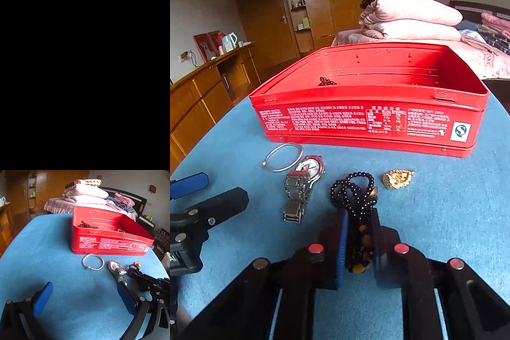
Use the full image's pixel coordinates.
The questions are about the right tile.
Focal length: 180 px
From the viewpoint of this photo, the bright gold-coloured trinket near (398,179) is 14 centimeters away.
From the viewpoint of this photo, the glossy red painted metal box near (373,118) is 15 centimeters away.
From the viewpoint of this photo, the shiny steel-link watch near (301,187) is 14 centimeters away.
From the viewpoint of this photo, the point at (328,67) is 34 centimeters away.
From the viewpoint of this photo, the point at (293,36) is 284 centimeters away.
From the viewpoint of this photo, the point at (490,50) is 72 centimeters away.
